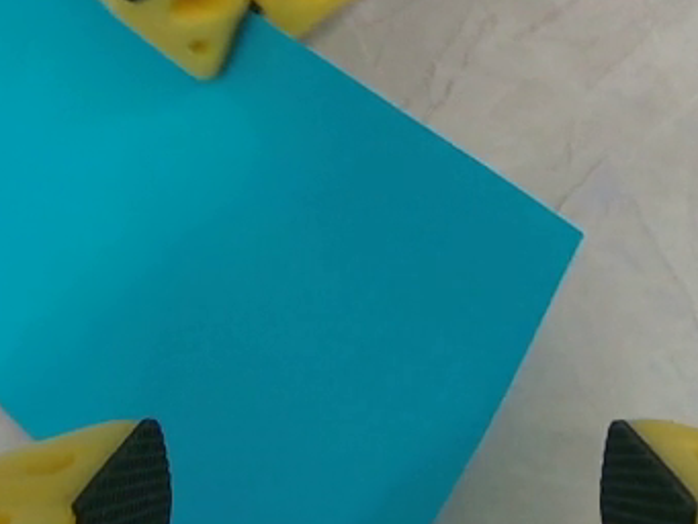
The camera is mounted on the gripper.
Along the camera's viewing axis, the blue paper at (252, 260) is 5.9 inches out.
Taken left-right from the claw, the blue paper is located 0.9 inches to the left.
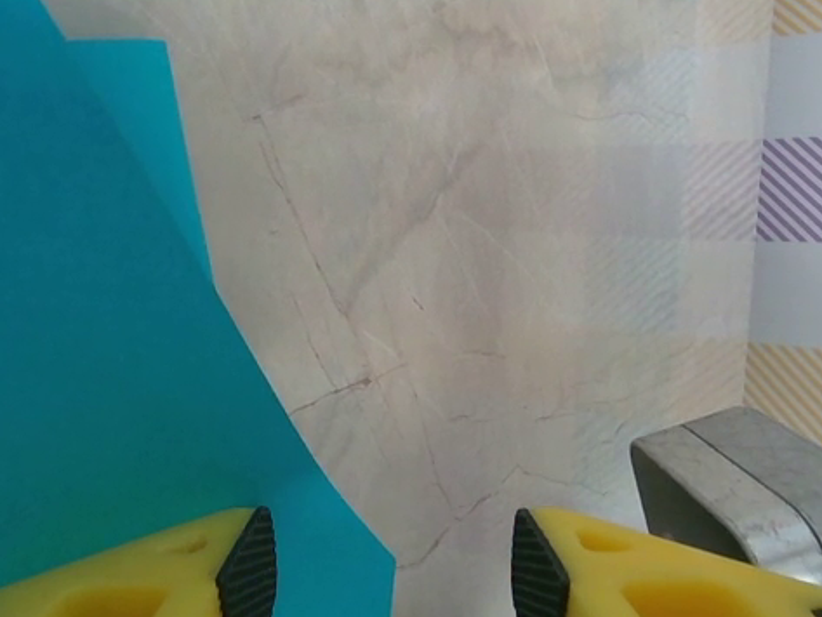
Along the camera's viewing axis, the teal-blue creased paper sheet at (54, 391) is 3.3 inches out.
Taken left-right from the claw, the teal-blue creased paper sheet at (54, 391) is located 1.6 inches to the left.
